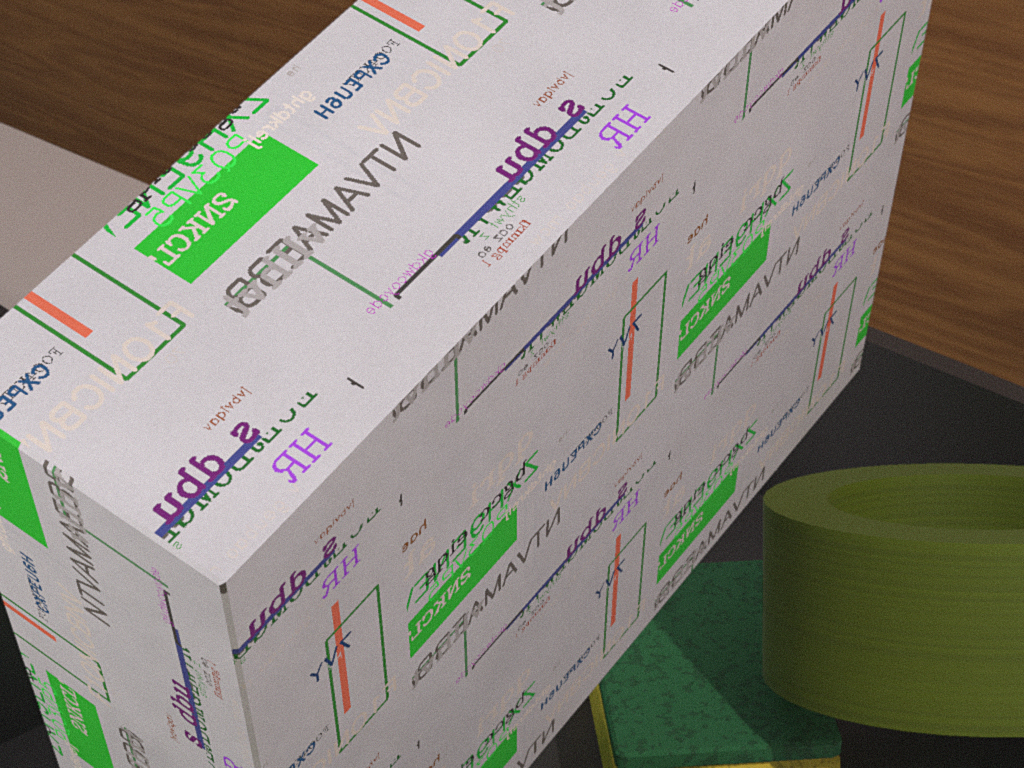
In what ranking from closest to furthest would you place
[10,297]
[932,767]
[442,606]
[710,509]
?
[442,606] < [710,509] < [932,767] < [10,297]

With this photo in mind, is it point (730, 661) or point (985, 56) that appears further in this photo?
point (985, 56)

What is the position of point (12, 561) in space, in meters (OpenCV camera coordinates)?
(-0.086, 0.031, 0.403)

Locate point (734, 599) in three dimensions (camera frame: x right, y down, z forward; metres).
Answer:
(0.065, 0.063, 0.677)

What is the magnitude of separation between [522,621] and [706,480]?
0.251ft

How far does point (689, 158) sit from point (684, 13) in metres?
0.026

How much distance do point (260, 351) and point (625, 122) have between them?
7.8 centimetres

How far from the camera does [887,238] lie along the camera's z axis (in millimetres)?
1061

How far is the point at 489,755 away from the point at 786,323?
116 mm

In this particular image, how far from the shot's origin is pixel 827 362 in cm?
56.6

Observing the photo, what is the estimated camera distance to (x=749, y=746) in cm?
61.4

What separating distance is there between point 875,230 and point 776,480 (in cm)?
24.4

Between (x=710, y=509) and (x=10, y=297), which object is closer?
(x=710, y=509)

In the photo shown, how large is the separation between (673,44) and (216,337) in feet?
0.330

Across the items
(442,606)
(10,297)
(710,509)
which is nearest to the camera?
(442,606)

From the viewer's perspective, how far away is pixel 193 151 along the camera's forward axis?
0.399 meters

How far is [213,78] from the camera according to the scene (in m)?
1.387

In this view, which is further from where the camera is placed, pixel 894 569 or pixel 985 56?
pixel 985 56

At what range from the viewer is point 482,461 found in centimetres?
40.9

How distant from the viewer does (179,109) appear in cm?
142.3

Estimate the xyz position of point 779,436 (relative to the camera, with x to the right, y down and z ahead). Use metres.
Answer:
(0.065, 0.013, 0.563)

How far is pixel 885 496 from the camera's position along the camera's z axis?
0.650m

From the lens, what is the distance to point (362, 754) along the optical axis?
0.433m
